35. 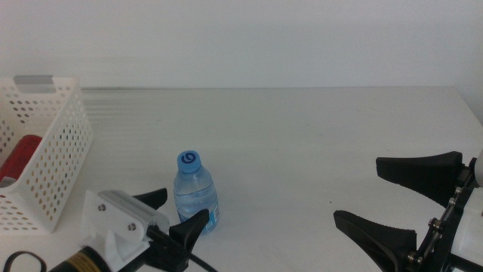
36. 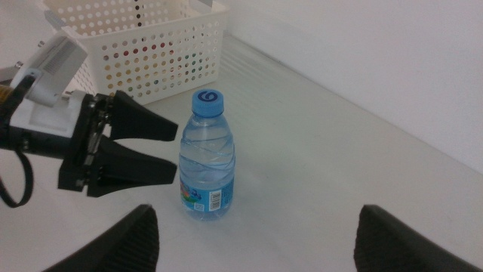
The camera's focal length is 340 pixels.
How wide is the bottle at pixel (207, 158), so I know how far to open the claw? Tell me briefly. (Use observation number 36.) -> The estimated width of the bottle at pixel (207, 158) is 6.0 cm.
